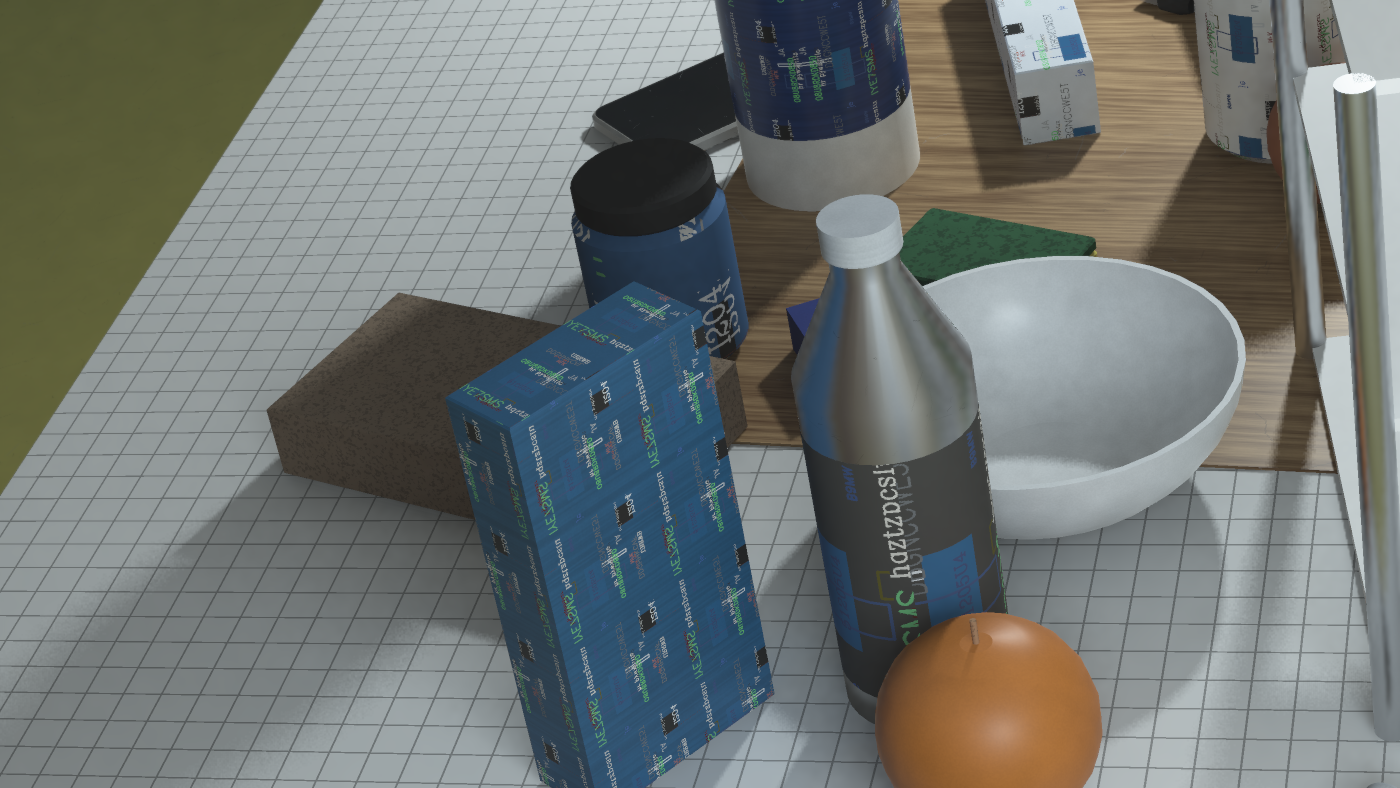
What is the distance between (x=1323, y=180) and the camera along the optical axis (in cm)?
127.3

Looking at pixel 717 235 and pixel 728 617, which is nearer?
pixel 728 617

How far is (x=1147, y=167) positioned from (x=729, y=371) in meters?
0.275

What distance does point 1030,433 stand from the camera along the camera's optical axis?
140.1 cm

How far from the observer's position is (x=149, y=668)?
1373 millimetres

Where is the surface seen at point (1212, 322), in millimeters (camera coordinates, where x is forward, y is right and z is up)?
(1371, 216, 30)

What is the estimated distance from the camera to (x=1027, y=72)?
5.226 feet

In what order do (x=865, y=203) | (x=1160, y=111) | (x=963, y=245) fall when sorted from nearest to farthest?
(x=865, y=203) < (x=963, y=245) < (x=1160, y=111)

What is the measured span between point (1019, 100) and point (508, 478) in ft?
1.719

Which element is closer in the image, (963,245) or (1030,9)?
(963,245)

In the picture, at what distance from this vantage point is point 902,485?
1190 mm

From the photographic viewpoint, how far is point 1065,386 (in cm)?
141.6

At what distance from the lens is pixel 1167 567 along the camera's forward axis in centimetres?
131.6

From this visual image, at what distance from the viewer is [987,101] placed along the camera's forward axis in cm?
166.0

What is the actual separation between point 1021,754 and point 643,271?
37.5 centimetres

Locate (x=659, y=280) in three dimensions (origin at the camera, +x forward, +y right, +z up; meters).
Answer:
(1.452, -0.018, 0.051)

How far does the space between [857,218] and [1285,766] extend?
0.856 feet
